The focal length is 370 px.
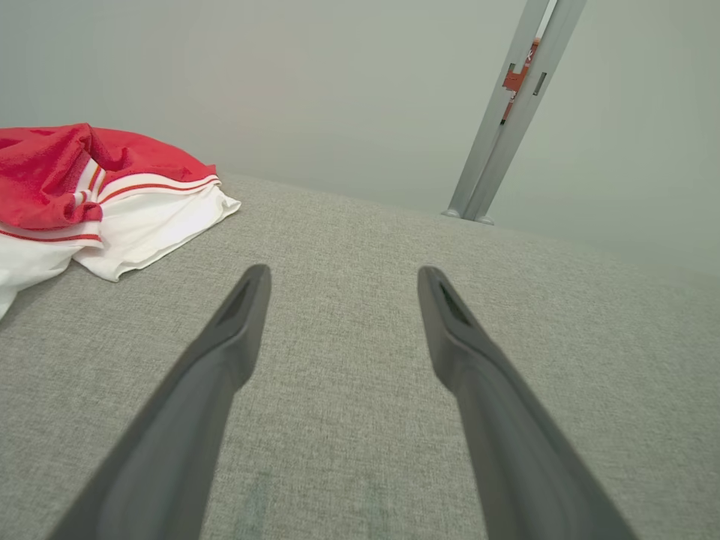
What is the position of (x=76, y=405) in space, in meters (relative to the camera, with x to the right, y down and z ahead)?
(-0.133, 0.064, 0.160)

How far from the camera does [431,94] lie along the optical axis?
0.592m

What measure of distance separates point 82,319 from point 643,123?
0.788 metres

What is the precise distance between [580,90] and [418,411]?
0.612 metres

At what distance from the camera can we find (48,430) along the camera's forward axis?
0.492 ft

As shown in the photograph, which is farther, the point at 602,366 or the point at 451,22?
the point at 451,22

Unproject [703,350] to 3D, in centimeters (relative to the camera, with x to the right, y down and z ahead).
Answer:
(26.6, 6.3, 29.4)

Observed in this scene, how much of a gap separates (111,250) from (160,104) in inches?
19.81

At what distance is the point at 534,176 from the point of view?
2.199 ft

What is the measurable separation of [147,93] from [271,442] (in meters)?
0.672

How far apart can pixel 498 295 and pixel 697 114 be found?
592mm

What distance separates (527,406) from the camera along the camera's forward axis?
6.7cm

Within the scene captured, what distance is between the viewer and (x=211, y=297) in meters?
0.227

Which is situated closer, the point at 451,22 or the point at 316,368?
the point at 316,368

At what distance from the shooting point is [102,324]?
0.196 m

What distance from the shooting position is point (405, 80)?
581 mm

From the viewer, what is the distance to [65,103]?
0.612 m

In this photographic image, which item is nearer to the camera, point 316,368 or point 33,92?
point 316,368

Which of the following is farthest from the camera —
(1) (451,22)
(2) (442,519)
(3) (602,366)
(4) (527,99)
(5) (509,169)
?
(5) (509,169)

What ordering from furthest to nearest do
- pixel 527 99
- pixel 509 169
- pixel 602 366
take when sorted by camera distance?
1. pixel 509 169
2. pixel 527 99
3. pixel 602 366

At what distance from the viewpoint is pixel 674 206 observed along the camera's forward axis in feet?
2.259

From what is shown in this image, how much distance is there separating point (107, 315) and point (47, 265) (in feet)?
0.176

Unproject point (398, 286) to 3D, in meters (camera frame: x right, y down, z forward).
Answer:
(0.028, 0.012, 0.273)
